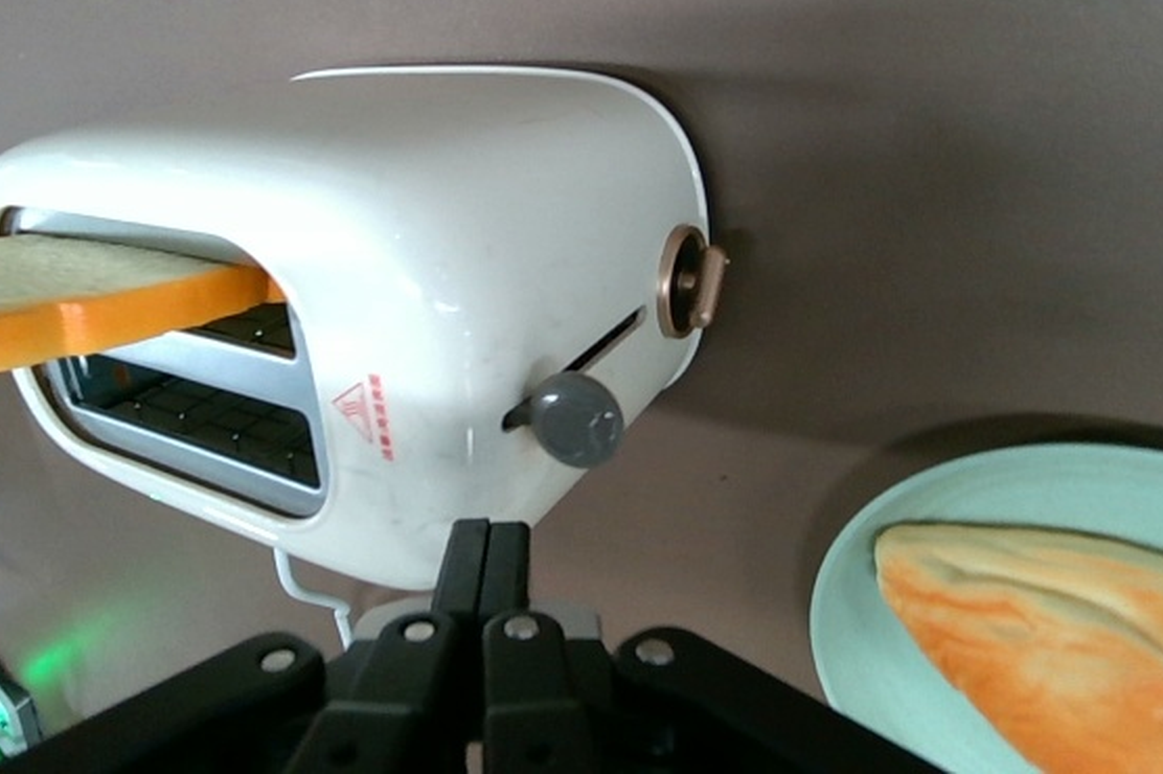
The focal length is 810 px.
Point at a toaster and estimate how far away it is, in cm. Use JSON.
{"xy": [486, 252], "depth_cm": 19.2}
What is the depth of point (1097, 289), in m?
0.250
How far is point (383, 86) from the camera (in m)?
0.300
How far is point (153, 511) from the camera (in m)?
0.618
